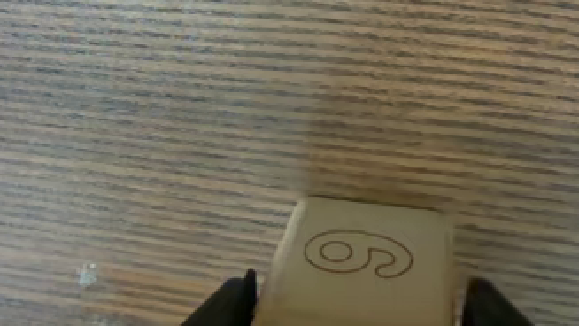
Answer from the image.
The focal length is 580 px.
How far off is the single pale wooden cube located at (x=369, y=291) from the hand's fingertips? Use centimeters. approx. 1.2 cm
